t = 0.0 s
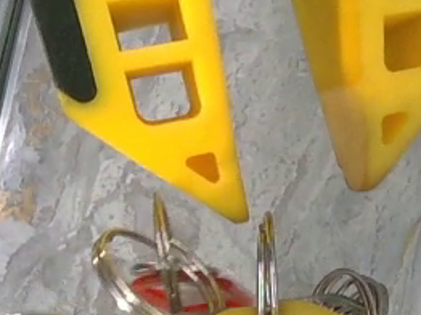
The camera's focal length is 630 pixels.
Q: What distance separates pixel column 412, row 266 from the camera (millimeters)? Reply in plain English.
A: Pixel column 412, row 266 is at a depth of 270 mm.
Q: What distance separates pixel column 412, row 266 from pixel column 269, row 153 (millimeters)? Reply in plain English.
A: The distance of pixel column 412, row 266 from pixel column 269, row 153 is about 79 mm.
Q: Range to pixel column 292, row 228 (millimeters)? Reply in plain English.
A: Along the camera's viewing axis, pixel column 292, row 228 is 272 mm out.
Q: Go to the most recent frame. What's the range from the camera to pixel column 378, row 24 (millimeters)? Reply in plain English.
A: The camera's distance to pixel column 378, row 24 comes out to 100 mm.
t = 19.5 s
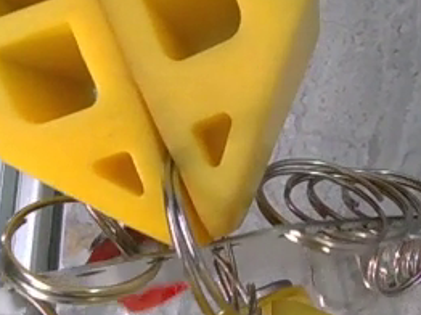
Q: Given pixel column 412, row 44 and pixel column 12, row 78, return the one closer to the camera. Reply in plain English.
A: The nearer to the camera, of pixel column 412, row 44 and pixel column 12, row 78, is pixel column 12, row 78.
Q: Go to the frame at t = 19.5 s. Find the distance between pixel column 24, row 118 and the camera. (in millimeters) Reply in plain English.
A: By my estimate, pixel column 24, row 118 is 77 mm from the camera.
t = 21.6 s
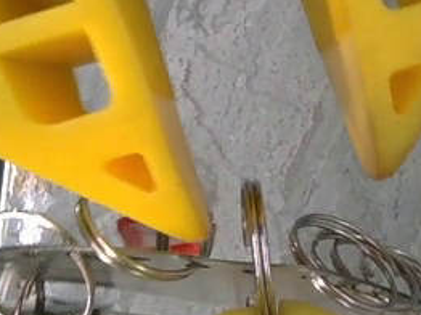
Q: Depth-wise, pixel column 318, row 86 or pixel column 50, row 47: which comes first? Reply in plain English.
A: Of pixel column 318, row 86 and pixel column 50, row 47, nearest the camera position is pixel column 50, row 47.
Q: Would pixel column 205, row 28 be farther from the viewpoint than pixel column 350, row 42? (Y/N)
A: Y
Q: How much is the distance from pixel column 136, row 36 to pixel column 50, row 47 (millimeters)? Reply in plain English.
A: The real-world distance between pixel column 136, row 36 and pixel column 50, row 47 is approximately 10 mm.
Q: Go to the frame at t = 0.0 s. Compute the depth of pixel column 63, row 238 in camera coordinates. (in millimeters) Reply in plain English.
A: The camera is separated from pixel column 63, row 238 by 265 mm.
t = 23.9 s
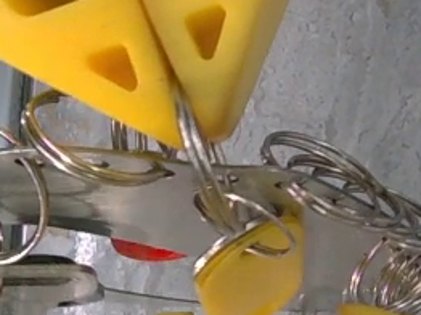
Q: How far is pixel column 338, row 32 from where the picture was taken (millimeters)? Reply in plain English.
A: The z-distance from the camera to pixel column 338, row 32 is 283 mm.
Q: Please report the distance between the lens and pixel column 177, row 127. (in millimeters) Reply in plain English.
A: From where the picture was taken, pixel column 177, row 127 is about 79 mm away.
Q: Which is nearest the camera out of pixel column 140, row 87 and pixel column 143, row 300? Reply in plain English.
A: In the depth comparison of pixel column 140, row 87 and pixel column 143, row 300, the closer one is pixel column 140, row 87.
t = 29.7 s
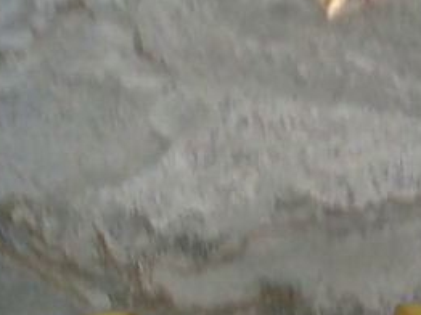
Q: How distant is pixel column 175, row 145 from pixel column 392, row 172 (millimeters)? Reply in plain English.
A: The segment joining pixel column 392, row 172 and pixel column 175, row 145 has a length of 67 mm.
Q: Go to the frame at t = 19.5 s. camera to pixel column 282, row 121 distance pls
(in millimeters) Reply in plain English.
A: Pixel column 282, row 121 has a depth from the camera of 83 mm.
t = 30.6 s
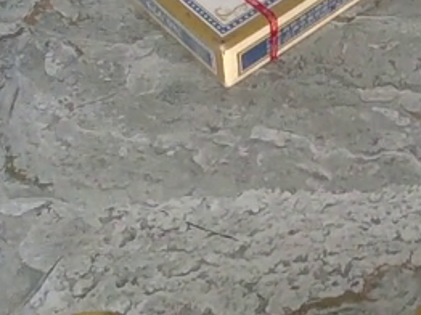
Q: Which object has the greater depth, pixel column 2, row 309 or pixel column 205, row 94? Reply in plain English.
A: When pixel column 2, row 309 and pixel column 205, row 94 are compared by camera distance, the farther is pixel column 205, row 94.
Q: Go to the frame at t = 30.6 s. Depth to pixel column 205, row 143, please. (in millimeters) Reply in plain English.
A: Pixel column 205, row 143 has a depth from the camera of 181 mm.
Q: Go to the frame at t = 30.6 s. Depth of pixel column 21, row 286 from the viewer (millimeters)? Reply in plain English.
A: Pixel column 21, row 286 has a depth from the camera of 163 mm.
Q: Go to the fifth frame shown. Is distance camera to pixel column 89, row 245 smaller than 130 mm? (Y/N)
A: N
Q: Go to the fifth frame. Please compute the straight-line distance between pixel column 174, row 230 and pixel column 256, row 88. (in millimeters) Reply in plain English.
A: The estimated distance from pixel column 256, row 88 to pixel column 174, row 230 is 53 mm.
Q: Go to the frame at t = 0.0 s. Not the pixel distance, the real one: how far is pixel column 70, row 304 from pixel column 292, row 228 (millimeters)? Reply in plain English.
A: Pixel column 292, row 228 lies at a distance from pixel column 70, row 304 of about 96 mm.
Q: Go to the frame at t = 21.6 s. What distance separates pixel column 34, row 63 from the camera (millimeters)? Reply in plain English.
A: The distance from the camera to pixel column 34, row 63 is 79 mm.
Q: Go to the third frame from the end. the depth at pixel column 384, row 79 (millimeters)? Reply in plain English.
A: The scene depth at pixel column 384, row 79 is 271 mm.
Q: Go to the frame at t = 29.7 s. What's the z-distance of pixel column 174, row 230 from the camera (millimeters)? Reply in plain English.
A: Pixel column 174, row 230 sits 176 mm from the camera.
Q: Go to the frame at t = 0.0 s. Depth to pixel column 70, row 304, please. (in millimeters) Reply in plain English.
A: The camera's distance to pixel column 70, row 304 comes out to 256 mm.
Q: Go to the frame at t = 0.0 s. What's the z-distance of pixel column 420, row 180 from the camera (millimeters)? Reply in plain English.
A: From where the picture was taken, pixel column 420, row 180 is about 284 mm away.
